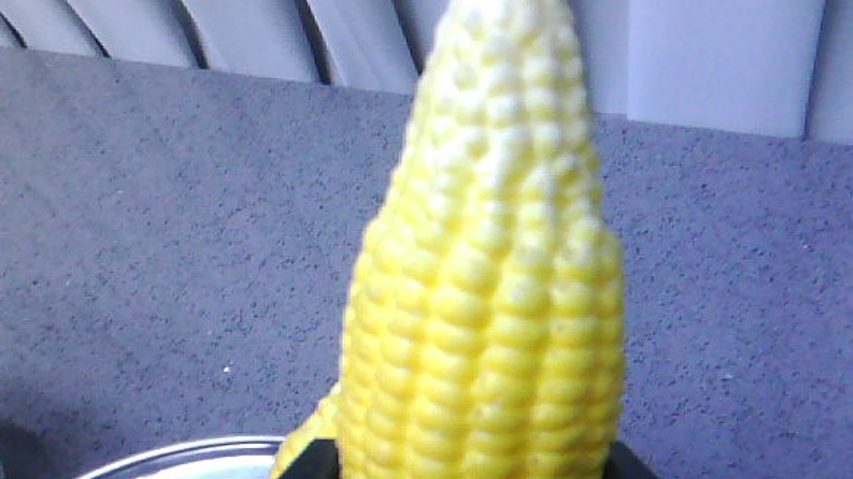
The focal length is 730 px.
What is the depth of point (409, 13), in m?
0.49
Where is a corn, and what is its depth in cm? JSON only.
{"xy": [472, 407], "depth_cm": 9.0}
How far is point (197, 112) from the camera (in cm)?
59.0
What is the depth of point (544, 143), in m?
0.09
